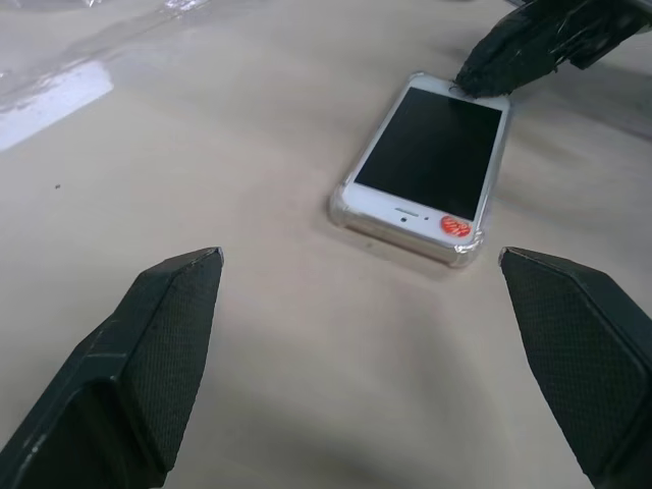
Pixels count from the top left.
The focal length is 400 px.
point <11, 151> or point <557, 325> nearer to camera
Point <557, 325>
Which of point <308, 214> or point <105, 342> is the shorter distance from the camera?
Point <105, 342>
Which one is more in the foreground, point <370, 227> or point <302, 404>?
Point <302, 404>
